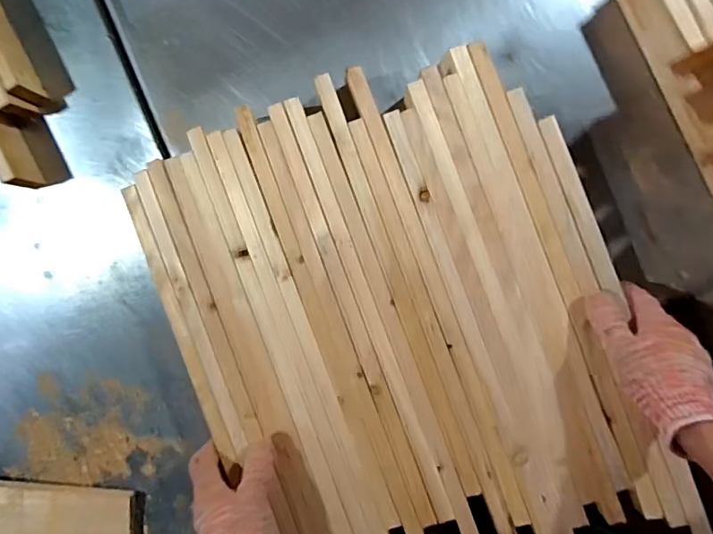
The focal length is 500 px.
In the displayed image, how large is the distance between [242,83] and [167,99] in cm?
10.3

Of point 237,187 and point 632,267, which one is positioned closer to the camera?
point 237,187

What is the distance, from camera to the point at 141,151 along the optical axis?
616 mm

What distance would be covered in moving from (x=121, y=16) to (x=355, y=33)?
31.8 cm

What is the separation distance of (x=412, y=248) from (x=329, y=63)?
0.261m

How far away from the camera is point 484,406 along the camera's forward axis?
0.584 metres

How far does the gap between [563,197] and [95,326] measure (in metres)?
0.592

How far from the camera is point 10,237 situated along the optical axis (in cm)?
63.0

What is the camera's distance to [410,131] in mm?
560

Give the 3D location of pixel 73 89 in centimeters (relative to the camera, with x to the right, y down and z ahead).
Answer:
(-38.2, -24.0, 60.5)

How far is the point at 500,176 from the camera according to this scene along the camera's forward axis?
0.560 m

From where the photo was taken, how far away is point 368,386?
57.9 cm

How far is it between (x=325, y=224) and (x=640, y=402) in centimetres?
34.1

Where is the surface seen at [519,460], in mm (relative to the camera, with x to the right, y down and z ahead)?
(167, 200, 589)

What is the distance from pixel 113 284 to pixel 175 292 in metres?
0.138

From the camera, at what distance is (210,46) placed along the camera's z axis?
611mm

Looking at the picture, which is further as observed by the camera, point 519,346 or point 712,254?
point 712,254

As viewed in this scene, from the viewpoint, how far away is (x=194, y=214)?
559 millimetres

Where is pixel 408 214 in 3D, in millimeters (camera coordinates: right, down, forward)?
(55, -62, 566)

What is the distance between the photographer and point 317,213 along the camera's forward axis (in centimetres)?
56.4

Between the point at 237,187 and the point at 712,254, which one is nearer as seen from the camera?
the point at 237,187
